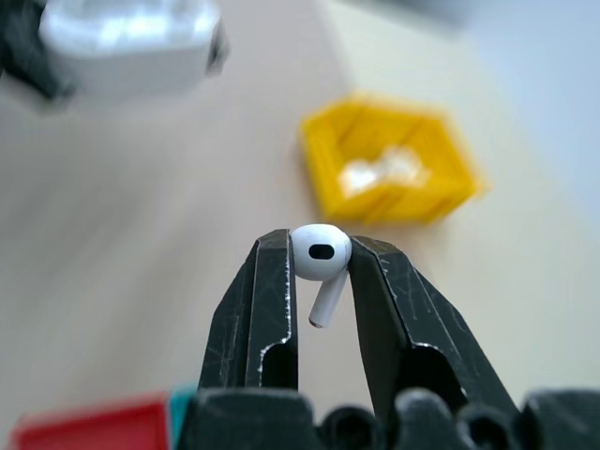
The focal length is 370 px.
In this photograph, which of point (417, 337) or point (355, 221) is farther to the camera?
point (355, 221)

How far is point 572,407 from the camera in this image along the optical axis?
47mm

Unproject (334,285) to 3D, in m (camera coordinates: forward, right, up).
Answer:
(0.105, 0.011, -0.017)

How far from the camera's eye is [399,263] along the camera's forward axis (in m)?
0.07

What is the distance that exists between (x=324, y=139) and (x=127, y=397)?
0.881 ft

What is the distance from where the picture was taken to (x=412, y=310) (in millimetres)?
64

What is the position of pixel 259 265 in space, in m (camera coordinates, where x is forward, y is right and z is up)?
(0.074, -0.007, -0.008)

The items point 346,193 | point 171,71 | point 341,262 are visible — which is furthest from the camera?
point 346,193

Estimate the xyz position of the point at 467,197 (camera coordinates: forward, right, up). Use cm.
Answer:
(37.4, 17.5, 2.7)

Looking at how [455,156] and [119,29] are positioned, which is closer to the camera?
[119,29]

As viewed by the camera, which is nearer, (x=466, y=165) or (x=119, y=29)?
(x=119, y=29)

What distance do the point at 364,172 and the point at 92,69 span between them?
309 mm

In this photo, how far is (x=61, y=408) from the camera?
21.0 centimetres

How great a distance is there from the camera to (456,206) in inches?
15.15

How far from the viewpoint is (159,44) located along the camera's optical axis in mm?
111

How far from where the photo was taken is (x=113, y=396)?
22.4cm

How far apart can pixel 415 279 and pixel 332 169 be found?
279 mm

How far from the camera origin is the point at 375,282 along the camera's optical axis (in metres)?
0.07

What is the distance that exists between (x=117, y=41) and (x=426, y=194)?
0.997 feet

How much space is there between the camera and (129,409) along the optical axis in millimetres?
206

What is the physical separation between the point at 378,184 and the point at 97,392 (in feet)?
0.83

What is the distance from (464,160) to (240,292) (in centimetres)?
38.3

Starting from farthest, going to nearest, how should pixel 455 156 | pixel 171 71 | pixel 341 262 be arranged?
pixel 455 156
pixel 171 71
pixel 341 262
